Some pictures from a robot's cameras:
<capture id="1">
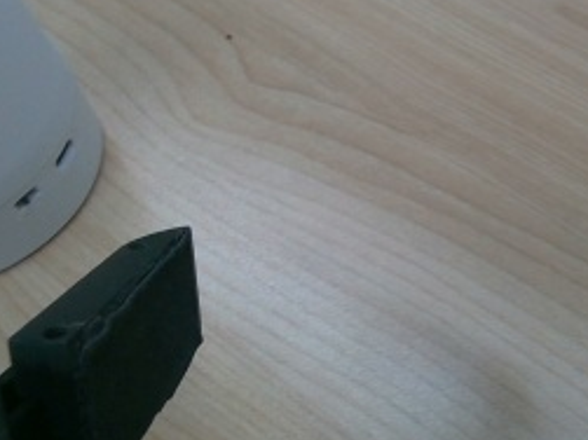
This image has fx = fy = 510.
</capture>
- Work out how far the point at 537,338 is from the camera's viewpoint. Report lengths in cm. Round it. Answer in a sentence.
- That's 13 cm.
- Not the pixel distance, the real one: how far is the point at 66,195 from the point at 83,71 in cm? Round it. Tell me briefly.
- Somewhere around 6 cm.
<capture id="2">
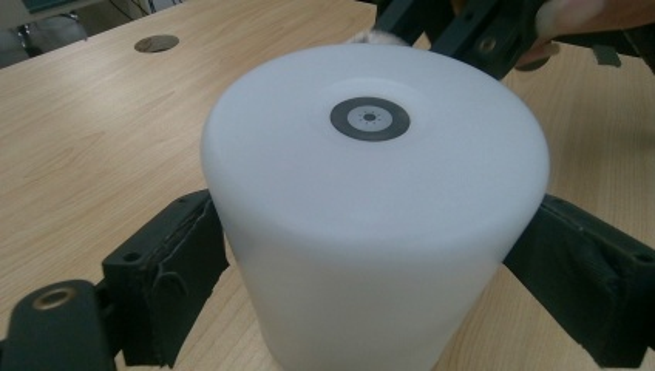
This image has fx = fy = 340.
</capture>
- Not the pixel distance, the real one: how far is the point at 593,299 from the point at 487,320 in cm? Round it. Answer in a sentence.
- They're about 12 cm apart.
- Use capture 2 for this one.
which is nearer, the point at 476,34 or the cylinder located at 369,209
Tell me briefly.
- Going with the cylinder located at 369,209.
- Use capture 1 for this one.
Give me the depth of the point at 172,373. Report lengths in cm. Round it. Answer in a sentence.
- The point at 172,373 sits about 9 cm away.
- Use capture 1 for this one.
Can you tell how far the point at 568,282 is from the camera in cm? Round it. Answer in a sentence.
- The camera is 14 cm from the point at 568,282.
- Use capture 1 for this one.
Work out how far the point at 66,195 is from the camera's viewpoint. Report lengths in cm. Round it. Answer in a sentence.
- Its depth is about 16 cm.
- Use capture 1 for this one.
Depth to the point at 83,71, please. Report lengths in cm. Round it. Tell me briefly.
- Roughly 20 cm from the viewpoint.
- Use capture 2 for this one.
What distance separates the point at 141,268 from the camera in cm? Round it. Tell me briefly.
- Depth: 6 cm.
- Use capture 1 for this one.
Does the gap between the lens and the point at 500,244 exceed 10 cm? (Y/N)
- Y
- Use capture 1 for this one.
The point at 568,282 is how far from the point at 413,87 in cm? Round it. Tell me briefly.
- Around 9 cm, point to point.
